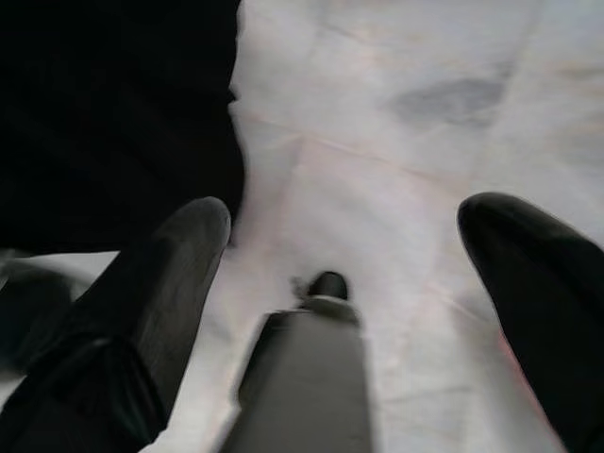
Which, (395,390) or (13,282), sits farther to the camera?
(395,390)

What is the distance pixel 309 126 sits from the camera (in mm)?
621

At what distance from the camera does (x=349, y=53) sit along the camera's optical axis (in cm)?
61.5

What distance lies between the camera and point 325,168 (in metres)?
0.618

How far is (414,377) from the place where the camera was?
1.917 feet

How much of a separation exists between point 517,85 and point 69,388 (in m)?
0.677

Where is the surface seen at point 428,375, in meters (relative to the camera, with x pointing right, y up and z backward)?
(0.196, -0.231, -0.580)

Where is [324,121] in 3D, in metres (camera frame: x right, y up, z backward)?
(0.037, 0.168, -0.619)

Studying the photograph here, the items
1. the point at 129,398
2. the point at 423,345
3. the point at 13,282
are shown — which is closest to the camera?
the point at 129,398

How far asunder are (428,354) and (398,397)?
0.272 ft

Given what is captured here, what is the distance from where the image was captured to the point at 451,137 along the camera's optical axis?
23.23 inches

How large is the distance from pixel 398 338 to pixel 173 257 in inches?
22.70

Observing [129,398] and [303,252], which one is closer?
[129,398]

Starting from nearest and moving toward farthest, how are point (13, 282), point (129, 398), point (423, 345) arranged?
point (129, 398)
point (13, 282)
point (423, 345)

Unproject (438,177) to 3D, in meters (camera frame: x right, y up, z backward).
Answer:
(0.215, 0.073, -0.594)

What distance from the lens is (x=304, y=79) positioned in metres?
0.624

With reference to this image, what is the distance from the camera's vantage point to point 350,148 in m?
0.614

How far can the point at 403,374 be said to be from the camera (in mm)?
587

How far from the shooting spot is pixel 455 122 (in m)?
0.589

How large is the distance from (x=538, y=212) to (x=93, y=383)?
9.1 centimetres

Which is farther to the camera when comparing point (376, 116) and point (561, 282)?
point (376, 116)

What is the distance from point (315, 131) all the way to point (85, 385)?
1.937 ft
